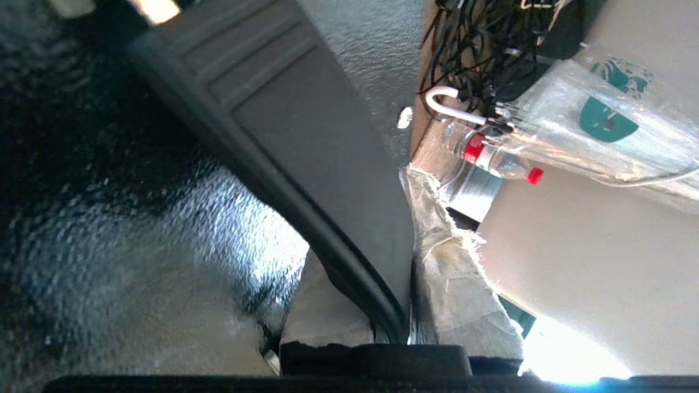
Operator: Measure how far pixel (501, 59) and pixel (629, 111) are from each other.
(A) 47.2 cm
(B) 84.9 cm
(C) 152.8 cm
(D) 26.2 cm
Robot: (D) 26.2 cm
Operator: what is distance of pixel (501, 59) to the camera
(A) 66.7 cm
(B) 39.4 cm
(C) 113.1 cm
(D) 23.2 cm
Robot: (A) 66.7 cm
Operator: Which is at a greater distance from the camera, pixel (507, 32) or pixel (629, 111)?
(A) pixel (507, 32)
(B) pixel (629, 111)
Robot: (A) pixel (507, 32)
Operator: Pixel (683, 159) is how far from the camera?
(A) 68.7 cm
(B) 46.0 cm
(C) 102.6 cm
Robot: (B) 46.0 cm
